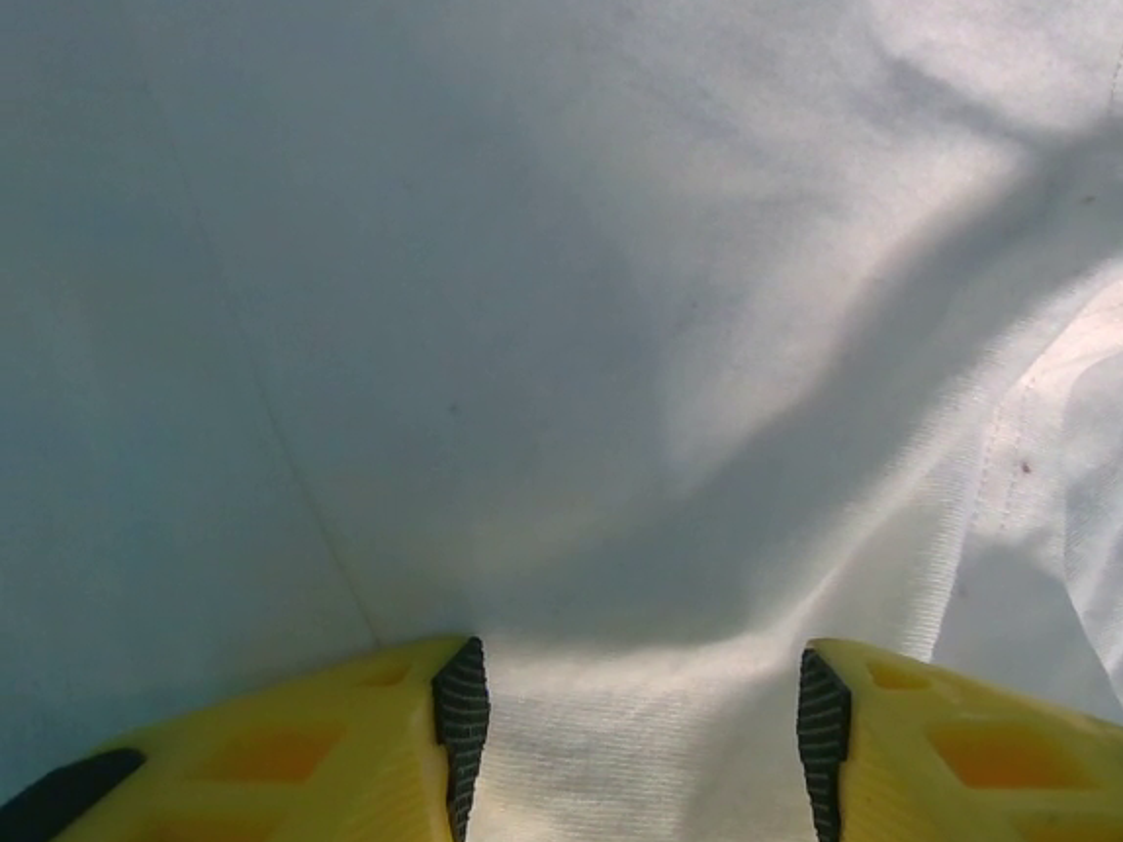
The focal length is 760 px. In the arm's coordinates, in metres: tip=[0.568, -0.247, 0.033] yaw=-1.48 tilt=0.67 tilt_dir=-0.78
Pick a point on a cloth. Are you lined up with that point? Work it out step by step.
Cloth: pixel (650, 308)
Spot straight below the gripper: (590, 643)
Error right in the image ≈ 0.009 m
Error up in the image ≈ 0.046 m
Image right, in the arm's axes = (cos(yaw), sin(yaw)) = (cos(-1.48), sin(-1.48)) = (0.091, -0.996)
Image up, in the arm's axes = (-sin(yaw), cos(yaw)) = (0.996, 0.091)
Move = error right * image right + error up * image up = 0.009 * (0.091, -0.996) + 0.046 * (0.996, 0.091) = (0.047, -0.005) m
Target = tip + move = (0.568, -0.247) + (0.047, -0.005) = (0.615, -0.252) m
Length of the move = sqrt(0.047^2 + (-0.005)^2) = 0.047 m
Lined up (within 0.02 m)? 0.047 >= 0.02, so no
